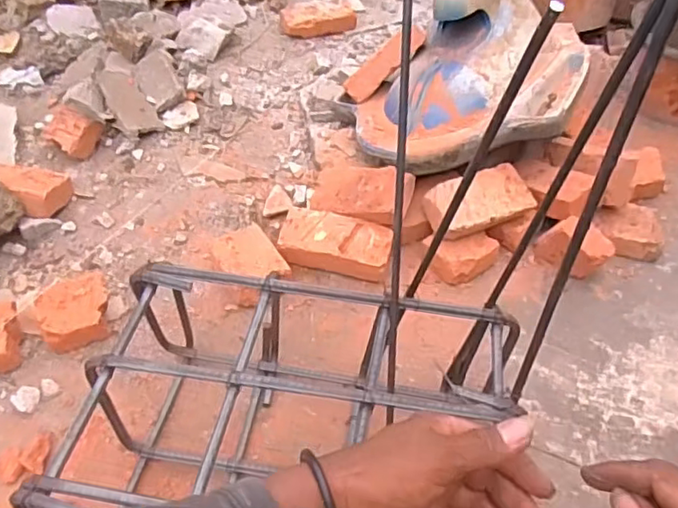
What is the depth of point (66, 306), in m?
0.760
